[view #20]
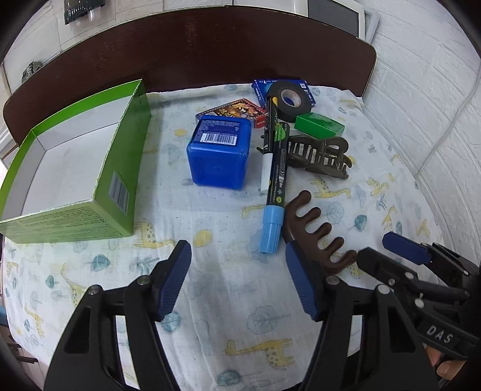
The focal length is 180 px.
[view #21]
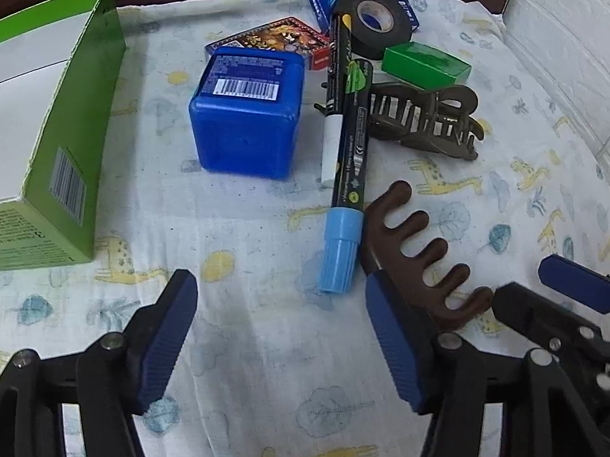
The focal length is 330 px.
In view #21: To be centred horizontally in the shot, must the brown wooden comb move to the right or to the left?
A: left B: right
A
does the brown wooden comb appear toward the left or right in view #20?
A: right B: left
A
